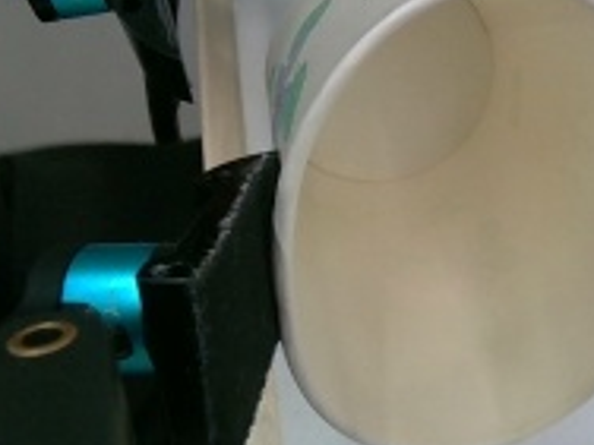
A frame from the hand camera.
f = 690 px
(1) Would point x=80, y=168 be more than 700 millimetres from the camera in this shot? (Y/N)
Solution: N
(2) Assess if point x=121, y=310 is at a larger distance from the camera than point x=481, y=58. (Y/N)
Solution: N
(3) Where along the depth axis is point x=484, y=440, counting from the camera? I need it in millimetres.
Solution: 100 millimetres, roughly.
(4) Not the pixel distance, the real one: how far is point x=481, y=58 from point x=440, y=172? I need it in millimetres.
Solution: It's about 26 millimetres.
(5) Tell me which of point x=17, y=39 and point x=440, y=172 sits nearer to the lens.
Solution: Looks like point x=440, y=172.
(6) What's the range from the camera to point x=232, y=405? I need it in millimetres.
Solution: Roughly 80 millimetres.
